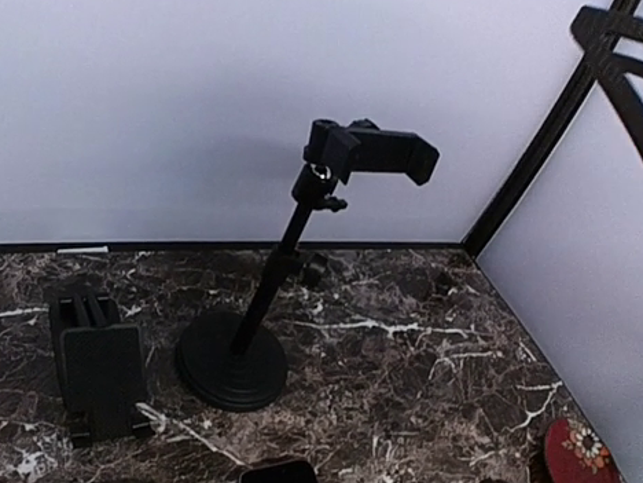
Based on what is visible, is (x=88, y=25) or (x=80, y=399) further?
(x=88, y=25)

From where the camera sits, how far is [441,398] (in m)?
0.528

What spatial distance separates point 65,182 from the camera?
0.448 metres

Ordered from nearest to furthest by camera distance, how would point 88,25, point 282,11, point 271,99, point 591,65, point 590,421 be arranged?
point 591,65 < point 88,25 < point 282,11 < point 271,99 < point 590,421

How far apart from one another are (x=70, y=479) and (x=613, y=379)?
2.459 ft

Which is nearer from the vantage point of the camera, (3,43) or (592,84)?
(3,43)

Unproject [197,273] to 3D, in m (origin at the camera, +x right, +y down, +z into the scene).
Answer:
(-0.142, 0.036, 0.526)

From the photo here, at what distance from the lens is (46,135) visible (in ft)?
1.320

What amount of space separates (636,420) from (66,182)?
0.855m

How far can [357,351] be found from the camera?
533 millimetres

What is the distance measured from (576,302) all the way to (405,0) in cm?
54.1

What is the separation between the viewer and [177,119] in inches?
18.27

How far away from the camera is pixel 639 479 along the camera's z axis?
0.569m

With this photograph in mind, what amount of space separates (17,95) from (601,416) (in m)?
0.899

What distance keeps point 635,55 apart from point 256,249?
680mm

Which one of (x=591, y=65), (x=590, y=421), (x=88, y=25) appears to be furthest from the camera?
(x=590, y=421)

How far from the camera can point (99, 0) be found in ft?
1.131

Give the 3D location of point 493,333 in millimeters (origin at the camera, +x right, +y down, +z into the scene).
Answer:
(262, 135, 672)

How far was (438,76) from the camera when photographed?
579 millimetres

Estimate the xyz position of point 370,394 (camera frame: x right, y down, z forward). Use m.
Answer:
(0.055, 0.163, 0.490)

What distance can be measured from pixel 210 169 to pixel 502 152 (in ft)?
1.599

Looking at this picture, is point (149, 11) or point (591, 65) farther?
point (149, 11)

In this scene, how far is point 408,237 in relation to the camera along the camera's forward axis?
2.601 ft
